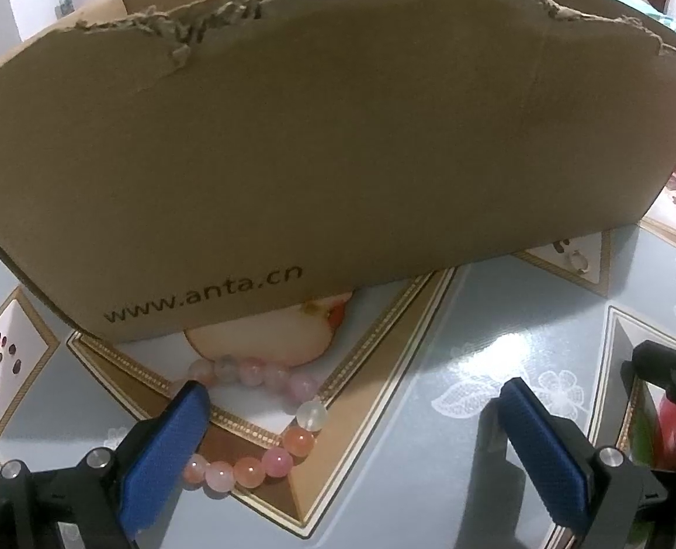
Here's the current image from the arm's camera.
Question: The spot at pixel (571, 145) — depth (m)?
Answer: ~0.096 meters

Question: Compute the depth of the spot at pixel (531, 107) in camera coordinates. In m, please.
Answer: ~0.081 meters

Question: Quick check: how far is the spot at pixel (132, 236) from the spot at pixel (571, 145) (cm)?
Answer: ~13.9 centimeters

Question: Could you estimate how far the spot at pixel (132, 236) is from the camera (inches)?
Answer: ~3.4 inches

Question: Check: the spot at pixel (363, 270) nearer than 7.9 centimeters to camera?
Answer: No

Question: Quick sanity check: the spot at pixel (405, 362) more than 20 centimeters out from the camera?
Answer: No

